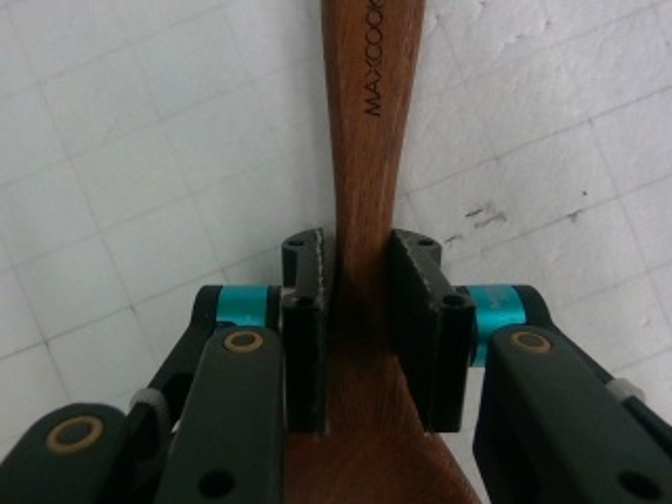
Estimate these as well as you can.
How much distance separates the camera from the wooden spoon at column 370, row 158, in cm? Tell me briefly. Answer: The camera sees the wooden spoon at column 370, row 158 at a depth of 8.9 centimetres.
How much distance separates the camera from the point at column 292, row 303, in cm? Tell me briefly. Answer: The camera sees the point at column 292, row 303 at a depth of 7.1 centimetres.
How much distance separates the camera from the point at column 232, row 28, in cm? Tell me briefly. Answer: The camera sees the point at column 232, row 28 at a depth of 10.8 centimetres.
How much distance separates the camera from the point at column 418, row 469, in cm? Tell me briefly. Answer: The camera sees the point at column 418, row 469 at a depth of 9.3 centimetres.
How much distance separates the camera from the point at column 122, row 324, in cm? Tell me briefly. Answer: The camera sees the point at column 122, row 324 at a depth of 11.0 centimetres.
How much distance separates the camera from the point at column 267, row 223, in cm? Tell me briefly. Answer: The camera sees the point at column 267, row 223 at a depth of 11.0 centimetres.
